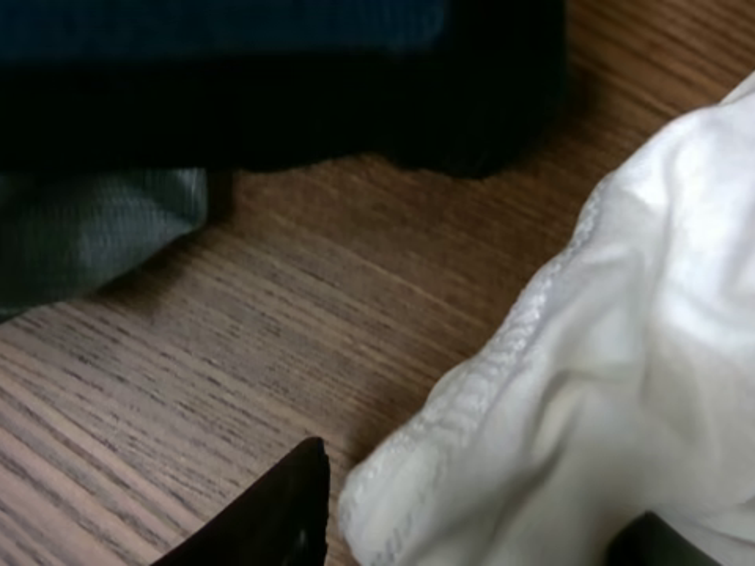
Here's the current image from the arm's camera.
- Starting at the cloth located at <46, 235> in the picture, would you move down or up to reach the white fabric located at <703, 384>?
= down
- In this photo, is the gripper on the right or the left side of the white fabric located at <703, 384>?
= left
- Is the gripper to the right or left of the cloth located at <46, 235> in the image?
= right
